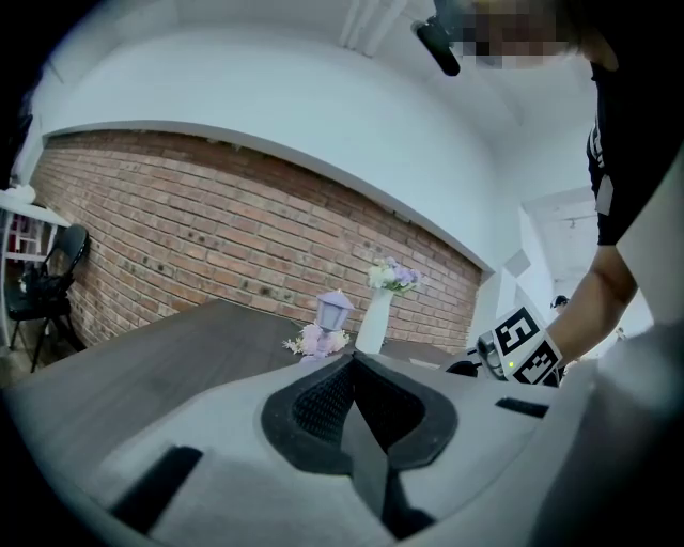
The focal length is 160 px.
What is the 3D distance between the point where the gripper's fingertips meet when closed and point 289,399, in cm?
6.6

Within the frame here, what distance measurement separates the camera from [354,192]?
2.551 ft

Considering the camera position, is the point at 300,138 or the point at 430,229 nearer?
the point at 300,138

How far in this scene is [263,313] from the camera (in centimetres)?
60.7

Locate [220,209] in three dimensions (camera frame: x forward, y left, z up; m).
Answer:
(0.569, 0.545, 0.277)

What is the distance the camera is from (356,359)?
96mm

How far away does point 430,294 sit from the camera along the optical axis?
94.7 centimetres

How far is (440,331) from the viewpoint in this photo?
986mm

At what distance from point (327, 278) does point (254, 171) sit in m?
0.61

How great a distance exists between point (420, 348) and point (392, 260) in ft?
1.73

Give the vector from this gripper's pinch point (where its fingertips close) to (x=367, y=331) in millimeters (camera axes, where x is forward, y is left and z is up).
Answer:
(434, -63, -150)

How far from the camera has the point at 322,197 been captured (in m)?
0.72

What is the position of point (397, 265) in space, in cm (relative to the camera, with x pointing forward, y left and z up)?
(60.6, -19.4, 3.2)

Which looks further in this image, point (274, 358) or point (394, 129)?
point (394, 129)

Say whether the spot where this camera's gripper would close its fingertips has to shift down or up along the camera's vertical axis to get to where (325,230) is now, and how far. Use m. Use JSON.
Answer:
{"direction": "up", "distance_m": 0.255}

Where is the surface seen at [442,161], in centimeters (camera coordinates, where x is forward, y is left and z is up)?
(85.3, -64.0, 74.6)

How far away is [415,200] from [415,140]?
0.44 meters

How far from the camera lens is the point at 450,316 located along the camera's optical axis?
3.348ft

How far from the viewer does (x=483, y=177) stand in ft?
3.47

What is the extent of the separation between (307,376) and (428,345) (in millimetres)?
1042

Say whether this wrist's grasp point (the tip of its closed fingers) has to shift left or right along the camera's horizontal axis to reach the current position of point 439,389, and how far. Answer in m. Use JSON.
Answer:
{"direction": "right", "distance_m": 0.033}

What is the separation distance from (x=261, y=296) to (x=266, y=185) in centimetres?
49.8

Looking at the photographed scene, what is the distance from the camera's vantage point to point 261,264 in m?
0.63

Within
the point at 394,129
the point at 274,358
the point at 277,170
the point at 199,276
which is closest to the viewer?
the point at 274,358

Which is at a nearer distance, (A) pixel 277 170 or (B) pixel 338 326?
(B) pixel 338 326

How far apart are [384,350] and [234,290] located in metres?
0.66

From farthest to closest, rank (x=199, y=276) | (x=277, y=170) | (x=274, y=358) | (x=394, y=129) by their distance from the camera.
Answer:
(x=394, y=129) > (x=277, y=170) > (x=199, y=276) > (x=274, y=358)
